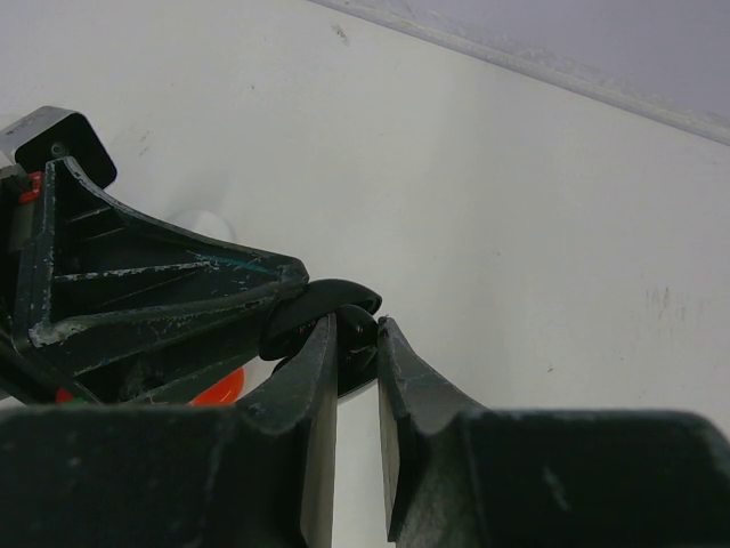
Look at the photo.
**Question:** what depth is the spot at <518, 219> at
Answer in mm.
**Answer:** About 419 mm.

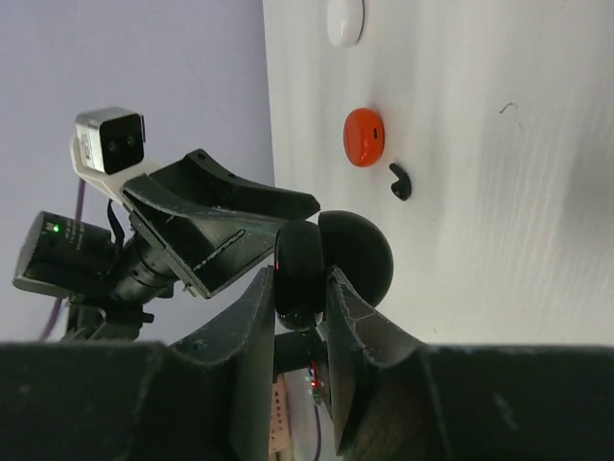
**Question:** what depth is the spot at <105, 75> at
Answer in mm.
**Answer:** About 677 mm.

